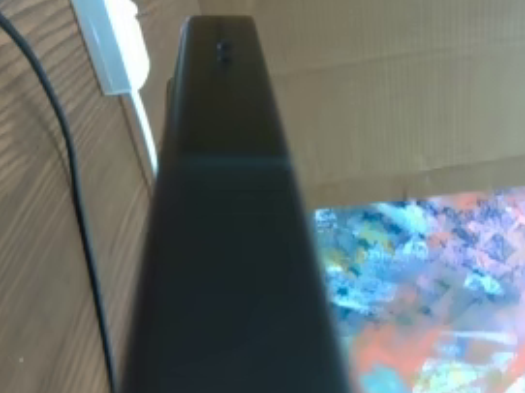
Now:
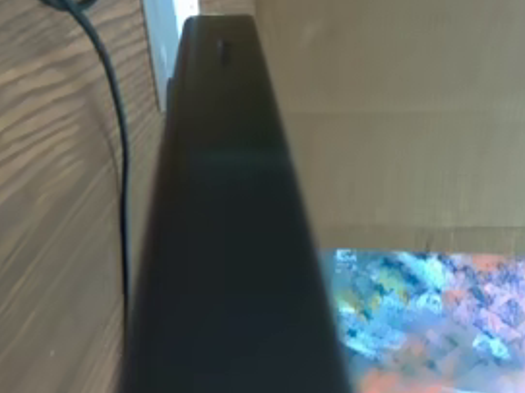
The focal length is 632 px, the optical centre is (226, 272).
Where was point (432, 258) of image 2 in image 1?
[411, 204]
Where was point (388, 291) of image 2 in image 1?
[372, 244]
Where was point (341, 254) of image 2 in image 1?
[320, 214]
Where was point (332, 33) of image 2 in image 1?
out of view
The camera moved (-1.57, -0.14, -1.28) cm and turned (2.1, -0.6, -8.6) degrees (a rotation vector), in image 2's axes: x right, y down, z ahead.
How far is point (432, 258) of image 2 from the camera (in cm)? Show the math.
In image 1: (411, 204)
Lens distortion: small
With the camera's turn undone = (411, 204) rotated by (-2.1, 0.6, 8.6) degrees = (424, 256)
Disparity in x = 424 - 432 = -8 px, too small to triangulate
Depth ≈ 94.2 cm
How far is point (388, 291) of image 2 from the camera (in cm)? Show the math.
In image 1: (372, 244)
Lens distortion: small
With the camera's turn undone = (372, 244) rotated by (-2.1, 0.6, 8.6) degrees = (380, 290)
Disparity in x = 380 - 388 = -8 px, too small to triangulate
Depth ≈ 98.4 cm
